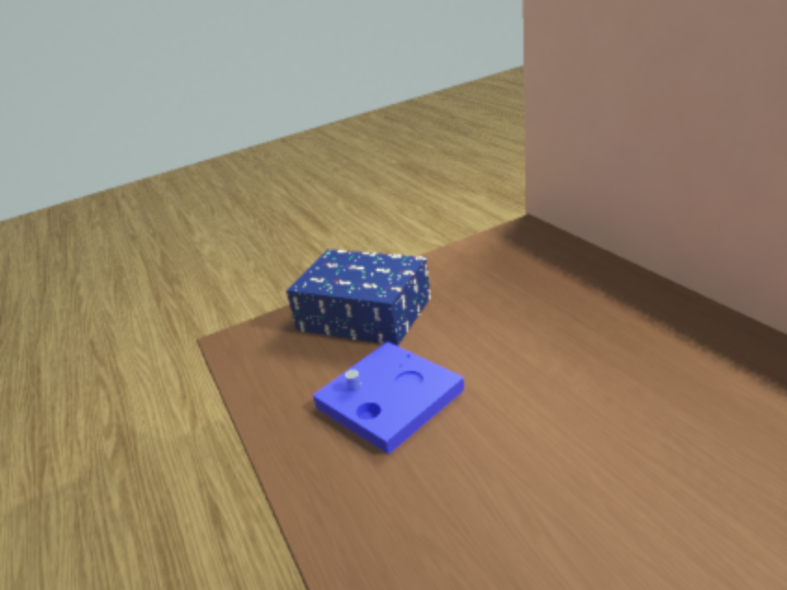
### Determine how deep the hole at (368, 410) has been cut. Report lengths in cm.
1.8 cm.

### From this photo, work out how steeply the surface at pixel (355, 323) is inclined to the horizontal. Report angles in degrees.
90°.

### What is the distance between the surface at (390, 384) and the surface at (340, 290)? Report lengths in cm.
22.6 cm.

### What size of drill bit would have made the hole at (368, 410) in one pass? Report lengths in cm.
3.9 cm.

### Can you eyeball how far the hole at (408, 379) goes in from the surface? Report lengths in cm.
0.5 cm.

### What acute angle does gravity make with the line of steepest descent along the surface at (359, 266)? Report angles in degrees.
90°.

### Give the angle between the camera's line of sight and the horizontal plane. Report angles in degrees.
31°.

